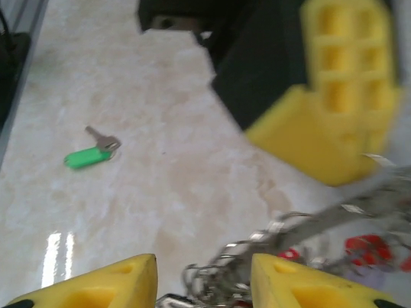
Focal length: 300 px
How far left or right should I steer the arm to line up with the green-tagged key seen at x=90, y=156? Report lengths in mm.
121 millimetres to the left
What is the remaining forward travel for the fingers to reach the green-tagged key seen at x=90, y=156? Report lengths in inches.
8.7 inches
